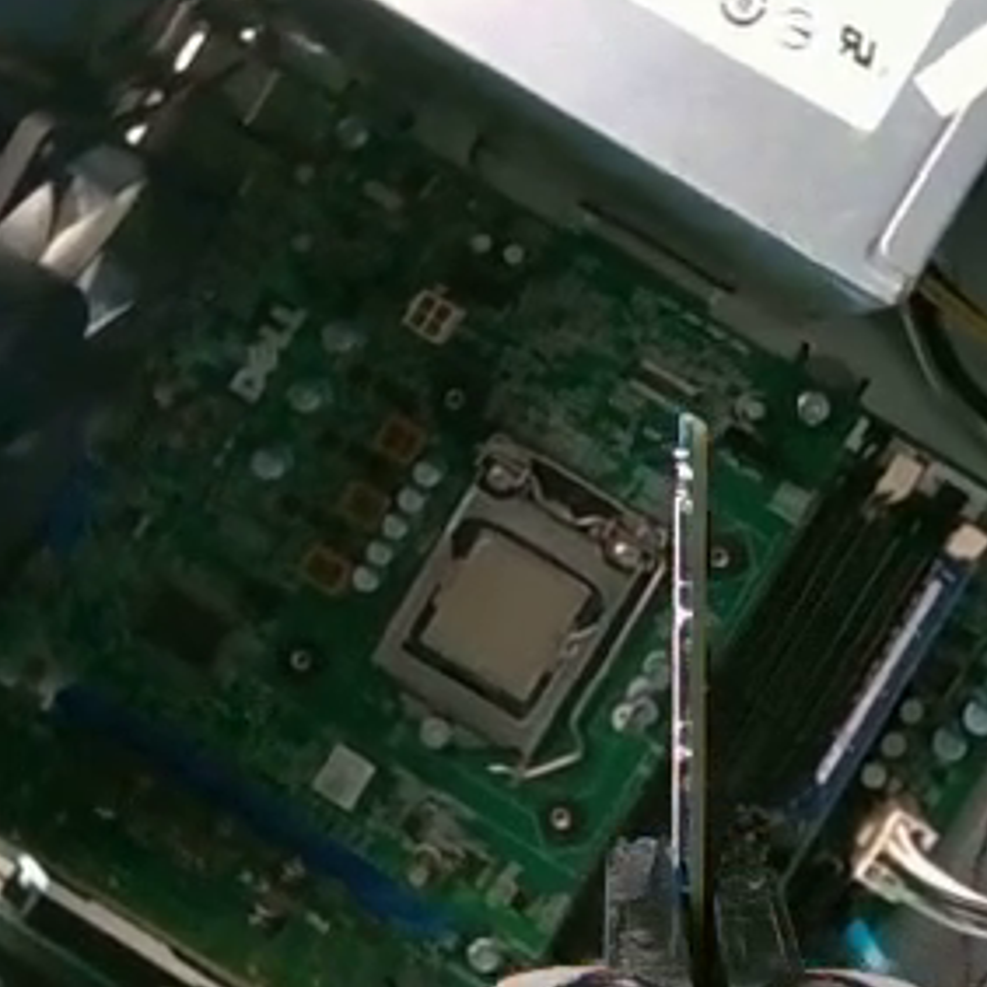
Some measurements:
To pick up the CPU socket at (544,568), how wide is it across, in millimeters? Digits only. 49
